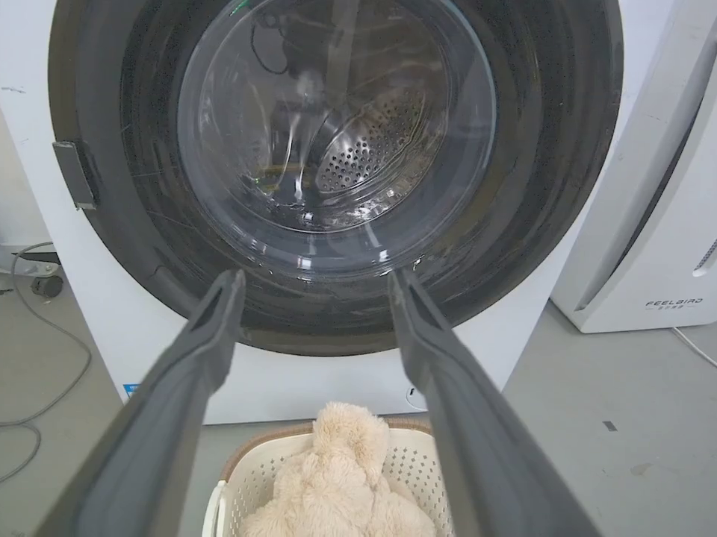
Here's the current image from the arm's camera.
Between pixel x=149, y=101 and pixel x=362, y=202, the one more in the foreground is pixel x=149, y=101.
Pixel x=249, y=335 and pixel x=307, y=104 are 10.5 inches apart.
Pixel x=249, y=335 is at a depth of 16.6 inches.
